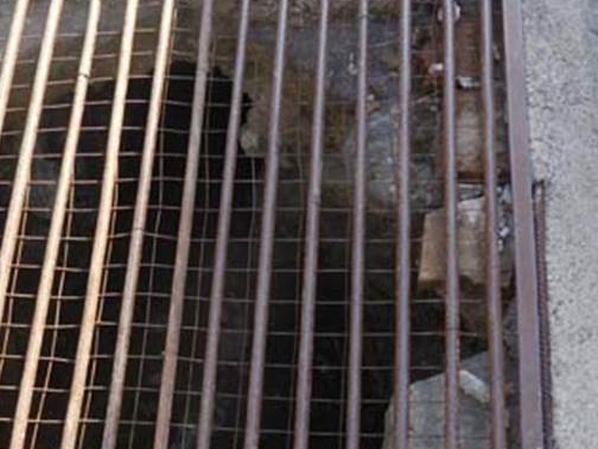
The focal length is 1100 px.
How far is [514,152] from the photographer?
94.8 inches

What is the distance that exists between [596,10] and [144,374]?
1837 millimetres

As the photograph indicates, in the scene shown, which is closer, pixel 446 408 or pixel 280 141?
pixel 446 408

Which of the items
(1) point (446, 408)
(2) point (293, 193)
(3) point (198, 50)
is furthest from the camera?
(2) point (293, 193)

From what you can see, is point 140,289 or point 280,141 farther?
point 140,289

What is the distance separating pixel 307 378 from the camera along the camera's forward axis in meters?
2.17

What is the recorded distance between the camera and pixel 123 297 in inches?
90.4

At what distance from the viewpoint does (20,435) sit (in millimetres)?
2138

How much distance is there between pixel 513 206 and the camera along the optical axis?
2.36m

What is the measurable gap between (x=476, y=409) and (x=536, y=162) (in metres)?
0.56

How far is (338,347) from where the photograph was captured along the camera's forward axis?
3.38 meters

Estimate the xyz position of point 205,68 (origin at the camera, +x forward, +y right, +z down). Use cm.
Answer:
(255, -21, -36)

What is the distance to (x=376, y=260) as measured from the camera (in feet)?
9.45

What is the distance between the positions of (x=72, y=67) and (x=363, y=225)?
2.89 ft

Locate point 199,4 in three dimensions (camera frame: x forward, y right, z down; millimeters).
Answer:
(2724, -243, -535)

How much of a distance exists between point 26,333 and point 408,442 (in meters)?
1.51

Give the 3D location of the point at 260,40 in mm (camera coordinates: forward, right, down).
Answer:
(2726, -96, -445)

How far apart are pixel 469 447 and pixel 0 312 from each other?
3.28 feet

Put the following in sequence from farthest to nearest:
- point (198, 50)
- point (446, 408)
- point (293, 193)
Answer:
point (293, 193) > point (198, 50) > point (446, 408)

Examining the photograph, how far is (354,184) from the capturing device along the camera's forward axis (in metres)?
2.41

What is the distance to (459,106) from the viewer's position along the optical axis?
254 centimetres

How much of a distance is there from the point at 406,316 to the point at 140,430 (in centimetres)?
142

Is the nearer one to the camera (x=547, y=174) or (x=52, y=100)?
(x=547, y=174)
